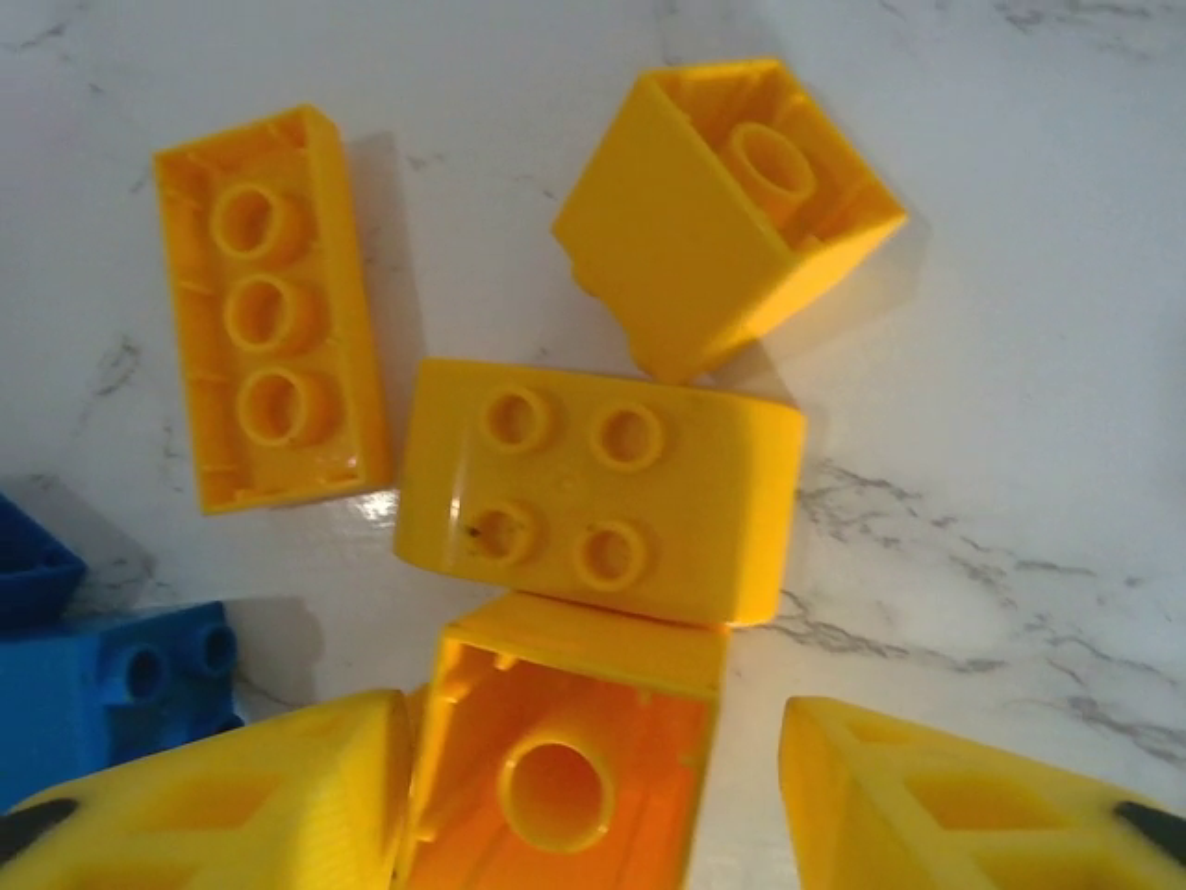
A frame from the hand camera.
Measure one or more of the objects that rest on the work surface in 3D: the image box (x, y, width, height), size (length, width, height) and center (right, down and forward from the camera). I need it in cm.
yellow toy block: [554, 59, 352, 323]; [4.1, 3.3, 3.1]; [1.8, -3.1, 10.2] cm
yellow toy block: [395, 360, 409, 265]; [5.6, 3.1, 2.4]; [0.1, 0.6, 10.9] cm

